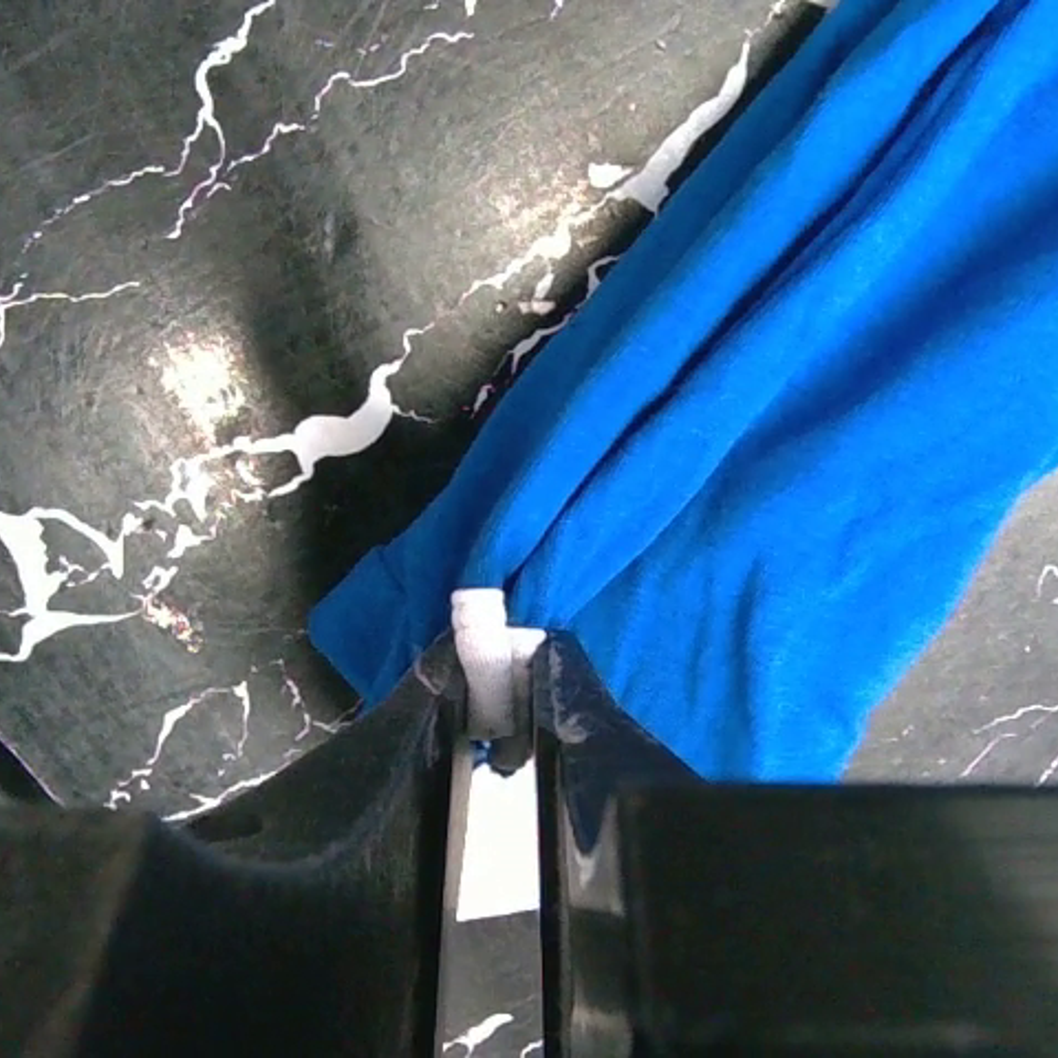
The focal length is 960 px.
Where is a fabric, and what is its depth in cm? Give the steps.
Position in the image: (1012, 181)
Edge pixels: (710, 153), (1052, 465)
Size in pixels = √((1052 - 710)² + (465 - 153)²) = 463 px
True size ≈ 8.1 cm
Distance = focal length × true size / size in pixels = 960 × 8.1 / 463 = 16.8 cm
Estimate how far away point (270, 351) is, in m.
0.152
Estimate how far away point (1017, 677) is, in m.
0.199
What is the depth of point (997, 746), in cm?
20.4
